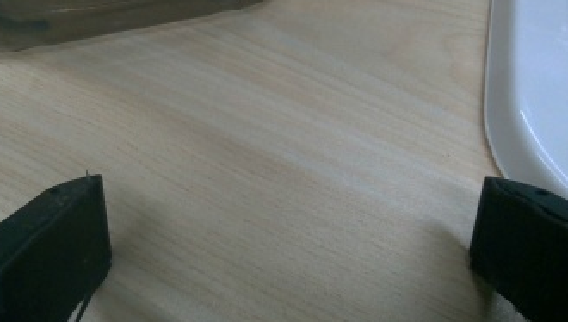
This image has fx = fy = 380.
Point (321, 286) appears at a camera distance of 94 mm.
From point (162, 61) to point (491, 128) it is 105 mm.
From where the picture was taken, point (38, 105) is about 112 mm away.
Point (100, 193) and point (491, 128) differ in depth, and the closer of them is point (100, 193).
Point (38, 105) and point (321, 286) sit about 101 mm from each other.
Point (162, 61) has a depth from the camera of 123 mm.
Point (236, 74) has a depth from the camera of 122 mm.
